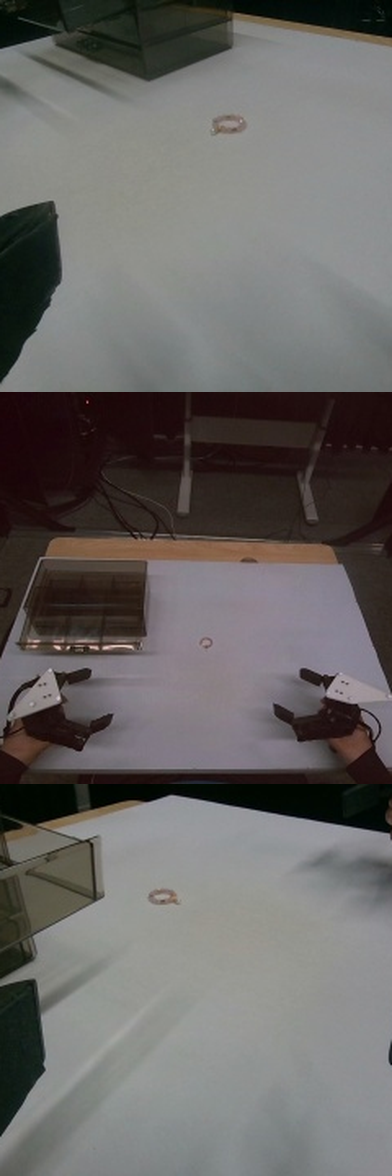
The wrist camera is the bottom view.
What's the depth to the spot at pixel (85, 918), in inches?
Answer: It's about 11.7 in away.
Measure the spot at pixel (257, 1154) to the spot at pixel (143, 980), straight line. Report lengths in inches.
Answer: 5.0 in or so.
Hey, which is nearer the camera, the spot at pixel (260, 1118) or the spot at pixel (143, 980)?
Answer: Should be the spot at pixel (260, 1118).
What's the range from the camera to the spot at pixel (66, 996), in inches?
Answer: That's 8.6 in.
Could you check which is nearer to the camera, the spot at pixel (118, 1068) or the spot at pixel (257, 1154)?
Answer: the spot at pixel (257, 1154)
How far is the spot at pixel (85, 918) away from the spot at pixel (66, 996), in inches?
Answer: Somewhere around 3.9 in.
